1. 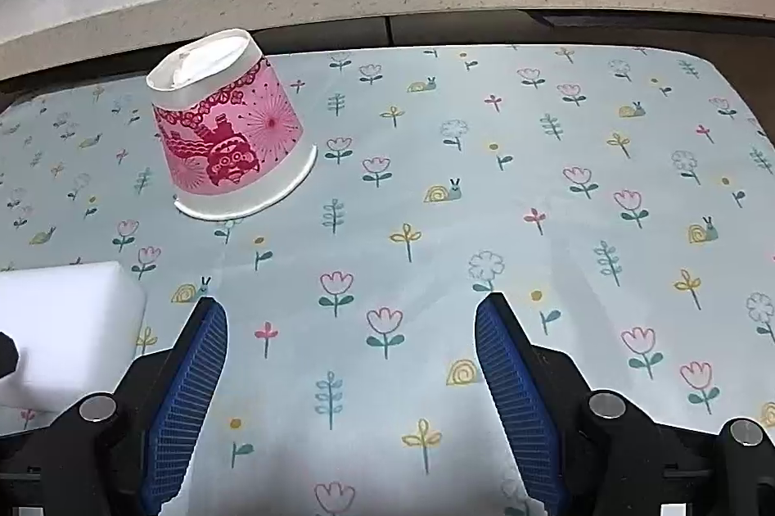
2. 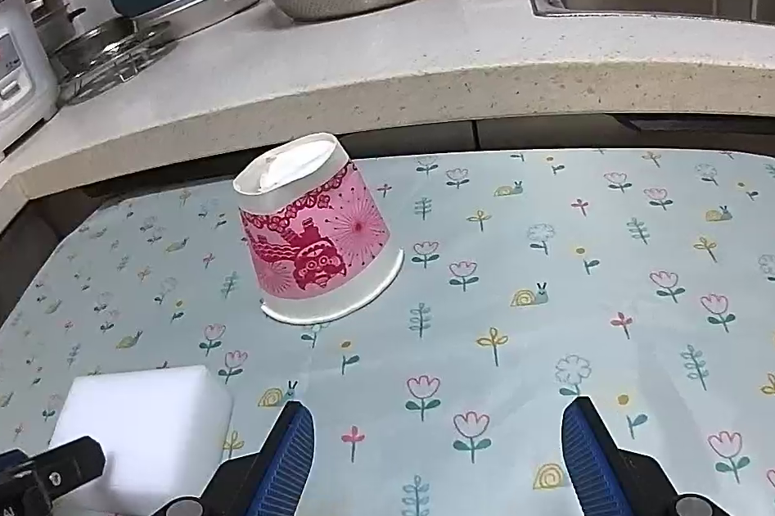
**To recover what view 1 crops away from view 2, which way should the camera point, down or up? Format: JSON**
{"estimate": "up"}

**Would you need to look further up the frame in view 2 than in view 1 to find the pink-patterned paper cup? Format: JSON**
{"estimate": "no"}

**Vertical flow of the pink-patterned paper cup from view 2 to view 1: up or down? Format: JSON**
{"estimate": "up"}

